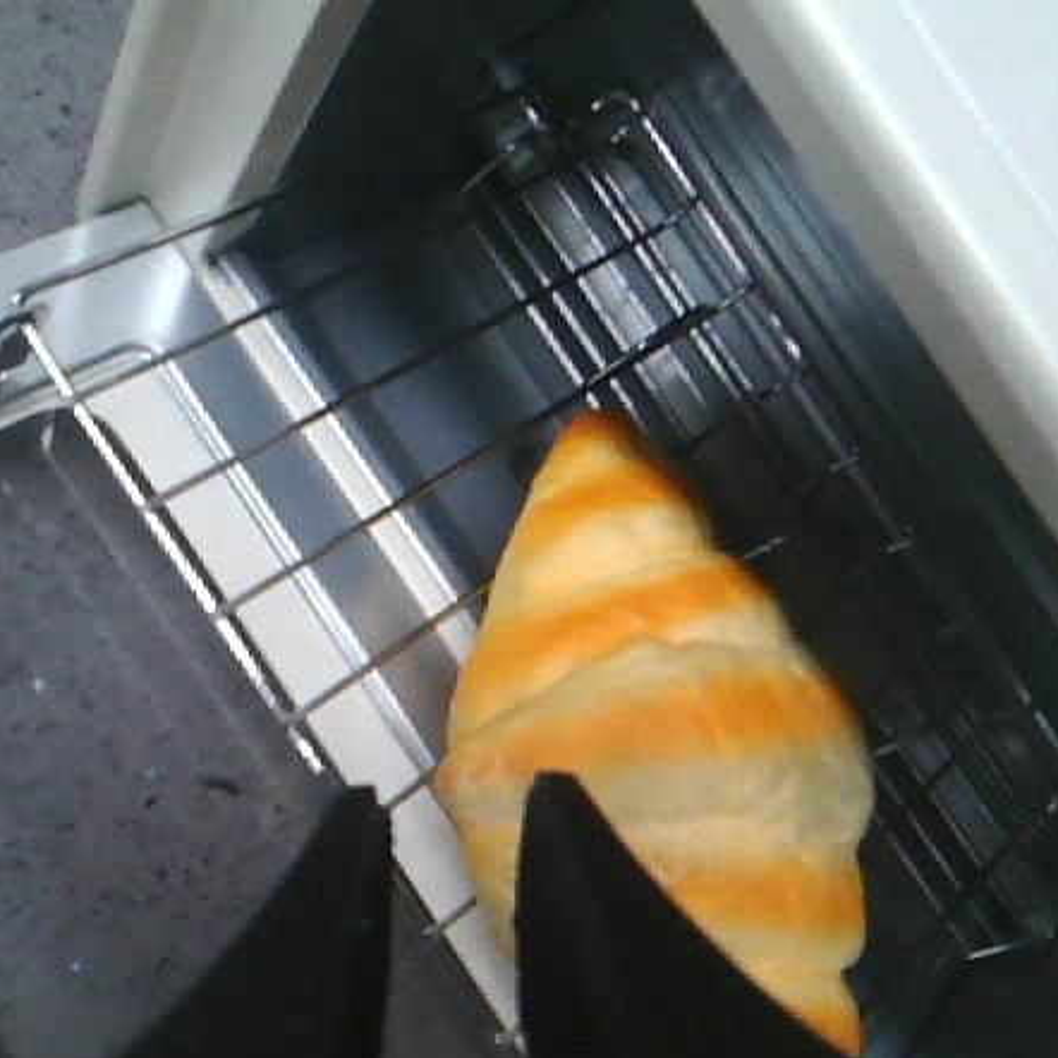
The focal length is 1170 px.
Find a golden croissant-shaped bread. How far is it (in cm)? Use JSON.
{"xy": [635, 669], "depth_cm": 19.5}
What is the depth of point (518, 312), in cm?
30.8
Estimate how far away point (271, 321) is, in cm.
26.9
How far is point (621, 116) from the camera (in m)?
0.314
